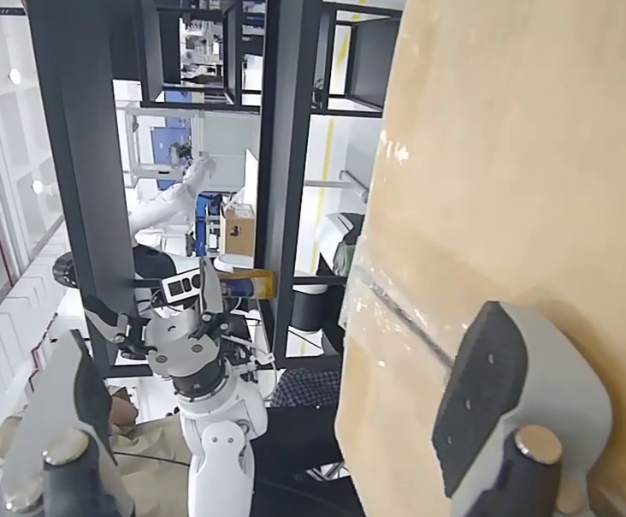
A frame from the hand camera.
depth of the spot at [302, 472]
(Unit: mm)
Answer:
885 mm
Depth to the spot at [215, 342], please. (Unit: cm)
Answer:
42.8 cm
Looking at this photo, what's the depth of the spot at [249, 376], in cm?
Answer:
51.2 cm
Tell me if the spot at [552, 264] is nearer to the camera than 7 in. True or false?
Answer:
true
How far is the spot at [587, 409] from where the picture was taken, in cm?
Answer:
7.2 cm
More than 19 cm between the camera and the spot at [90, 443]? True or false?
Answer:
false
